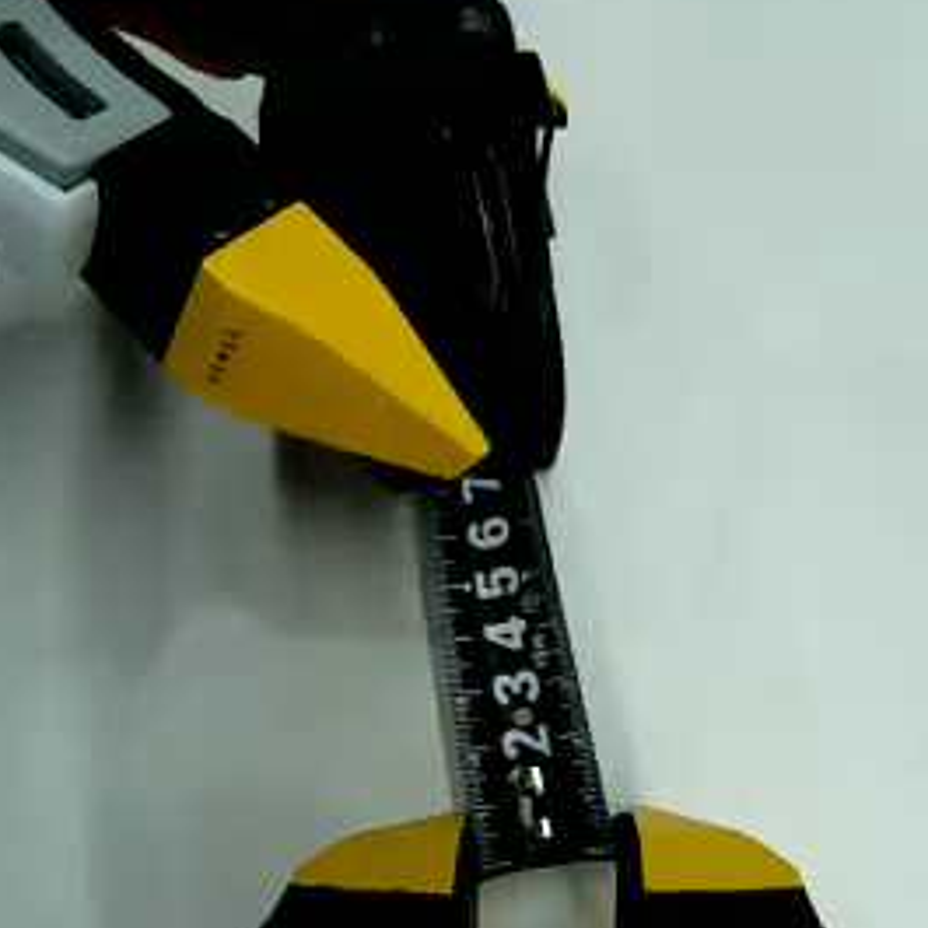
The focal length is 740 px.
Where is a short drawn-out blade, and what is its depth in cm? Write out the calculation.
Location: (513, 642)
Endpoints: (447, 684), (572, 664)
Span in the image = sqrt((572 - 447)^2 + (684 - 664)^2) = 127 px
True span ≈ 2.1 cm
Depth = focal length * true span / span in the image = 740 * 2.1 / 127 = 12.2 cm
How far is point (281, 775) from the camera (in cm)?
13.4
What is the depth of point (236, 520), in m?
0.16
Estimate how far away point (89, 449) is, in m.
0.17
